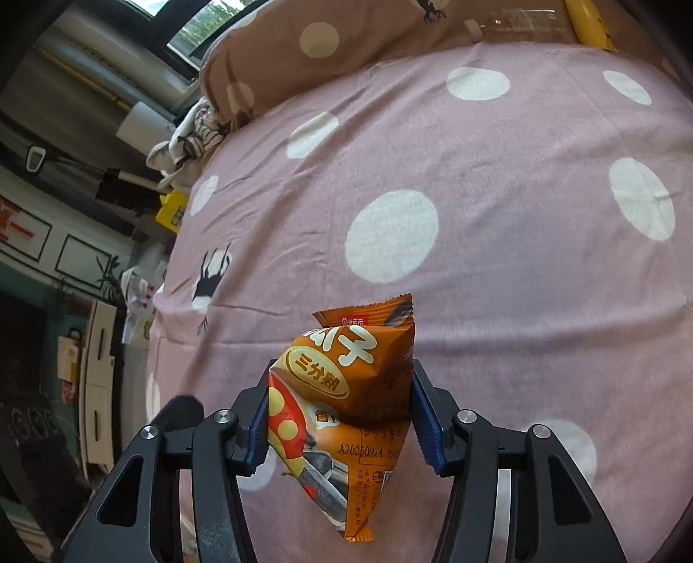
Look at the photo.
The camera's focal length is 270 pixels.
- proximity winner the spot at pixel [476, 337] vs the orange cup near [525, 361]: Can't see any orange cup
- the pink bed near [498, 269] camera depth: 13 cm
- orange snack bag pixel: [347, 403]
